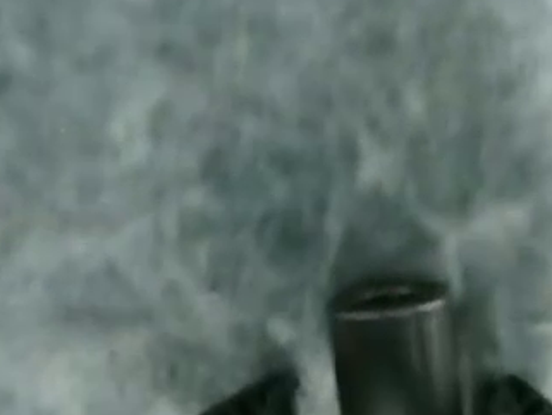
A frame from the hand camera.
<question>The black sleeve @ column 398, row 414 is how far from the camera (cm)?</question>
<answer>9.2 centimeters</answer>
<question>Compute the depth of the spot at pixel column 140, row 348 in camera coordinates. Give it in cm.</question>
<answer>9.6 centimeters</answer>
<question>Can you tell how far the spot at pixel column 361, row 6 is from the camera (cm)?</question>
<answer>8.9 centimeters</answer>
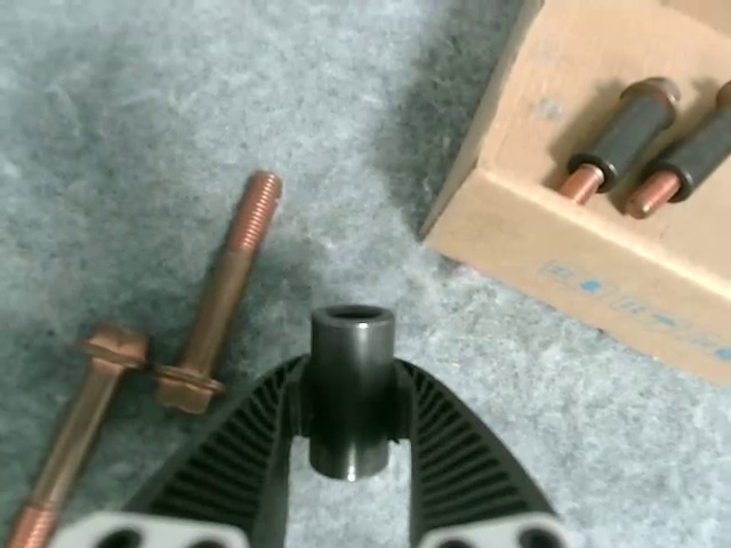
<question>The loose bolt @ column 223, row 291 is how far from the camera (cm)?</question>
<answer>14.5 centimeters</answer>
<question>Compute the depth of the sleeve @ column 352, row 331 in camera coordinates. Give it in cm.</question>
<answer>10.8 centimeters</answer>
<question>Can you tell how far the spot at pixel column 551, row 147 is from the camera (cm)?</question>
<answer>18.1 centimeters</answer>
